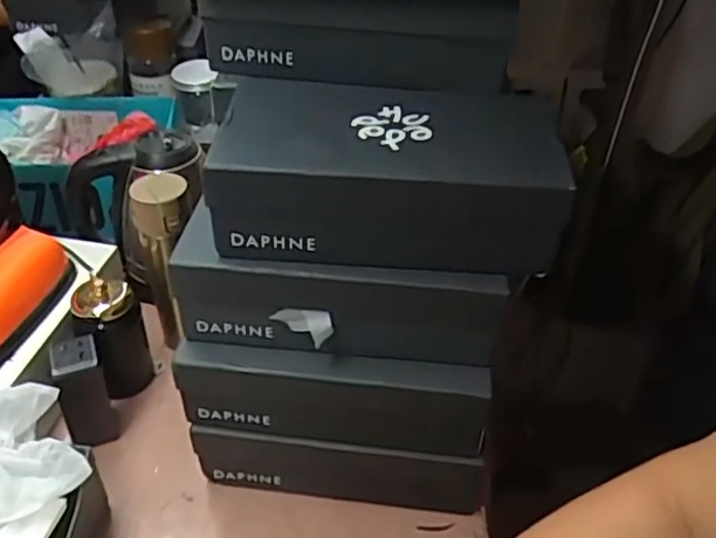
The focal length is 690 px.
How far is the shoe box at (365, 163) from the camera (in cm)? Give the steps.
Opposite edges: (205, 165), (573, 188)
Physical size ≈ 34.2 cm
Apparent size = √((573 − 205)² + (188 − 165)²) = 369 px
Distance from the camera = focal length × physical size ÷ apparent size = 690 × 34.2 ÷ 369 = 64.0 cm
